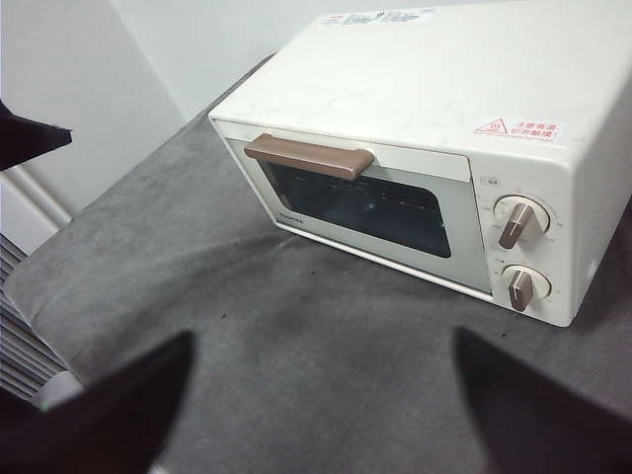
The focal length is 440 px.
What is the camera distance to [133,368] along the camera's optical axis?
0.321 feet

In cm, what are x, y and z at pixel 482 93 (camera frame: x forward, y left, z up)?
(32.6, -11.6, 10.4)

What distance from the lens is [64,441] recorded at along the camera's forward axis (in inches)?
2.81

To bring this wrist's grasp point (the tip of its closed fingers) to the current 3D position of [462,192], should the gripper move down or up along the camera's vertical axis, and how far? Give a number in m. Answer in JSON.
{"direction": "up", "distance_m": 0.061}

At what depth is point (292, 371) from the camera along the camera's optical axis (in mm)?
460

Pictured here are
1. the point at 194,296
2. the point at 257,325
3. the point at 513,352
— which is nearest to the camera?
the point at 513,352

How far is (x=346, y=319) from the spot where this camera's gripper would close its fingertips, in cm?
36.5

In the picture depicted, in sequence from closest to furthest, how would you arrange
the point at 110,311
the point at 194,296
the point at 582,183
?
the point at 582,183 → the point at 194,296 → the point at 110,311

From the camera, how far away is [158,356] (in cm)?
10.3

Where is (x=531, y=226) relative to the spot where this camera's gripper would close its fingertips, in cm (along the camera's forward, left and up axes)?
(18.1, -14.0, 3.6)

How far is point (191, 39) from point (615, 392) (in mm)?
1207

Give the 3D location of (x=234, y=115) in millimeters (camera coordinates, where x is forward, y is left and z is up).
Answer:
(448, 90, 121)

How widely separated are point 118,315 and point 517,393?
0.62 meters

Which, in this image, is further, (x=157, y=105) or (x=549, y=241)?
(x=157, y=105)

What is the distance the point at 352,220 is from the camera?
471mm

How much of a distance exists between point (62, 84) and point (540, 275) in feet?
4.58

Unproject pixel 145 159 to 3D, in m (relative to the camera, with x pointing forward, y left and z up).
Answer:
(0.922, 0.368, 0.157)

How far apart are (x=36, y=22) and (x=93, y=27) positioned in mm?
144

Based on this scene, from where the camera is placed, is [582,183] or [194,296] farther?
[194,296]

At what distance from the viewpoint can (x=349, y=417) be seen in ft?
1.34

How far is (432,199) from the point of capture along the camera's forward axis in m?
0.36

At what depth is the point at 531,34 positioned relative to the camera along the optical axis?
35.7cm

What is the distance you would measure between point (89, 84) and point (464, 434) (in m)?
1.40

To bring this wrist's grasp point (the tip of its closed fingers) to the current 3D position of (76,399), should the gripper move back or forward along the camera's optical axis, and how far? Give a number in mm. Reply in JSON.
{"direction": "back", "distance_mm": 38}

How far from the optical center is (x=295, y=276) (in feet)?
1.81

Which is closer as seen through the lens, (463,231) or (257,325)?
(463,231)

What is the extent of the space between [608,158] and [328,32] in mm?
329
